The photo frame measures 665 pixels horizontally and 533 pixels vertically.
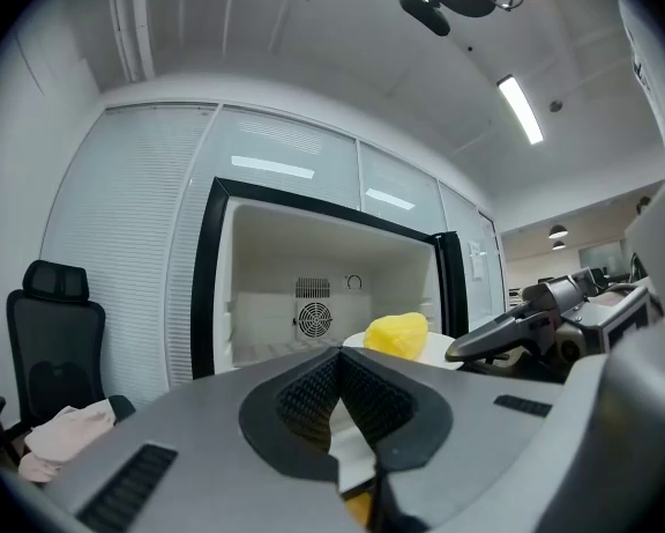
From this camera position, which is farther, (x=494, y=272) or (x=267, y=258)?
(x=494, y=272)

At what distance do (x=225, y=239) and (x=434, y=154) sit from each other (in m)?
2.676

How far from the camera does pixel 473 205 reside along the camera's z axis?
2.169 metres

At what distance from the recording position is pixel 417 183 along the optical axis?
59.59 inches

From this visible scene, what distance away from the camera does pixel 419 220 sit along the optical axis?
4.596ft

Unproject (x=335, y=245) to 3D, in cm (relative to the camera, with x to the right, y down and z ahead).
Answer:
(0.5, -3.6, 29.7)

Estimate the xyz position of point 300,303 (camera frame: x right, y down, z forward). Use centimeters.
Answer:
(-7.2, 8.4, 38.9)

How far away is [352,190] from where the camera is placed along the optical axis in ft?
3.716

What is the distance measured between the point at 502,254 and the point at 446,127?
2.503 m

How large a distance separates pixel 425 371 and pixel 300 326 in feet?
1.109

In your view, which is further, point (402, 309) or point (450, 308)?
point (402, 309)

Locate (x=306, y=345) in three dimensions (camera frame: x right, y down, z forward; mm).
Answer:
(-58, 174, 367)

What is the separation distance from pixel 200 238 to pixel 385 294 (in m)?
0.406

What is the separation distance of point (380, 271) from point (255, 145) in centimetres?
106.1

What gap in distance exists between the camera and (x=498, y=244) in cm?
248.7

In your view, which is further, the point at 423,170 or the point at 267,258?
the point at 423,170

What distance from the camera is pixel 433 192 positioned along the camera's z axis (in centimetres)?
161.9

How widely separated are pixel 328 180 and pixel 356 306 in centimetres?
90.5

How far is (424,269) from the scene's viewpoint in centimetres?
34.0

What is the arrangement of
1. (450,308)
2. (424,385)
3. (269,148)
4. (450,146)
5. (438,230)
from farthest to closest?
(450,146)
(438,230)
(269,148)
(450,308)
(424,385)

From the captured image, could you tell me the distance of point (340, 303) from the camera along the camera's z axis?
43.7 cm

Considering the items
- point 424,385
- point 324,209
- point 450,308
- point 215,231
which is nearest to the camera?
point 424,385

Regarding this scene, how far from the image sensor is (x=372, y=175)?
1.250m
